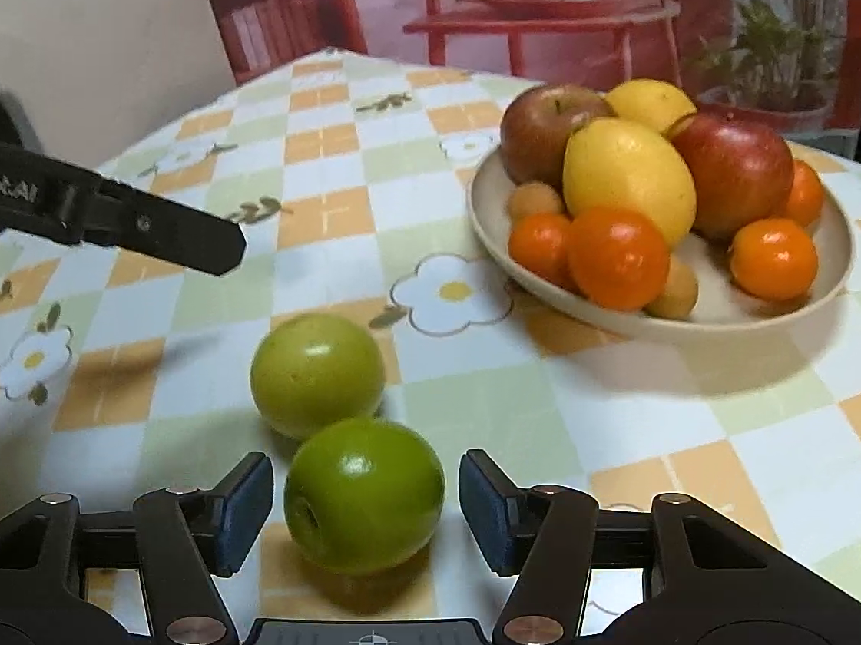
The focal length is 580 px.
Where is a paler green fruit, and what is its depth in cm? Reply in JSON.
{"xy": [316, 374], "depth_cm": 18.7}
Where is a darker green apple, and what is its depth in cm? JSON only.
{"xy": [364, 495], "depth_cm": 12.9}
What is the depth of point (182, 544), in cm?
7.5
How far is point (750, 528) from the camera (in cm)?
14.3
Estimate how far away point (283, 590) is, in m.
0.167
